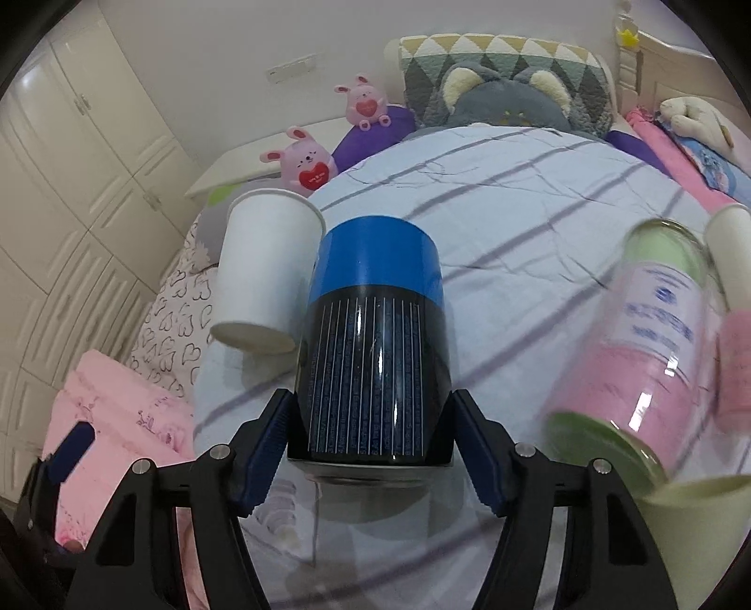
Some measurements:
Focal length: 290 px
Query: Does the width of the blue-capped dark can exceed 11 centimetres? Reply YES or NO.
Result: NO
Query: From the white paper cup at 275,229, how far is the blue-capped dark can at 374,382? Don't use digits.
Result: eleven centimetres
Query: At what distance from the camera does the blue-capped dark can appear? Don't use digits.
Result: nine centimetres
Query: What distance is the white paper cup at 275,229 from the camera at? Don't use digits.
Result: sixteen centimetres
